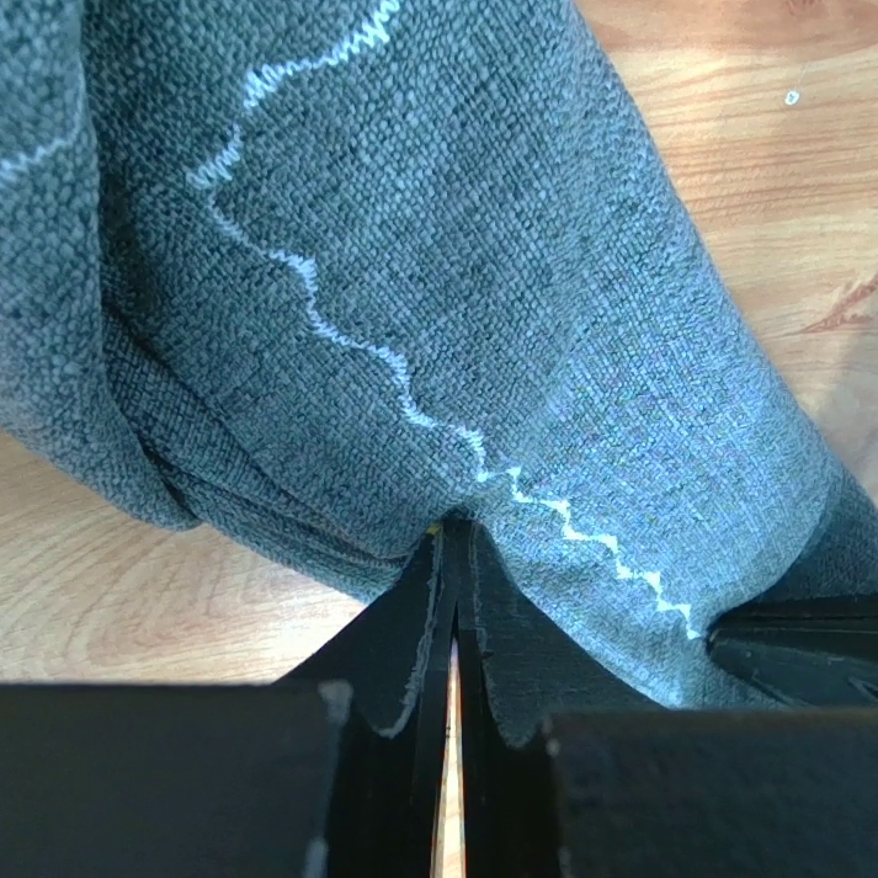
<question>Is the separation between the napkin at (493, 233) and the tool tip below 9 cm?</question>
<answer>yes</answer>
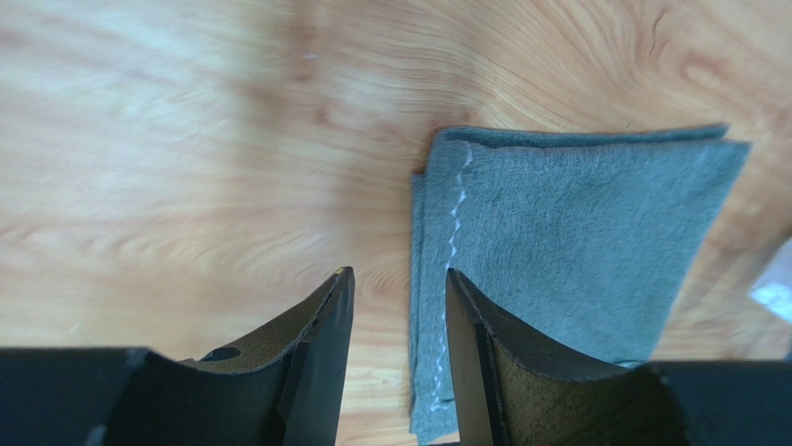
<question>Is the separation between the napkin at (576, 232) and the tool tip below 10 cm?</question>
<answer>no</answer>
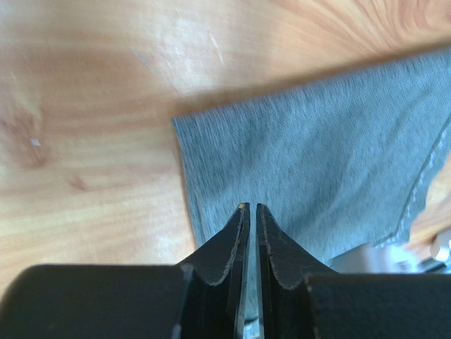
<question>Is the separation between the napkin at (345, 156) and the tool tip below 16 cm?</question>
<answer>yes</answer>
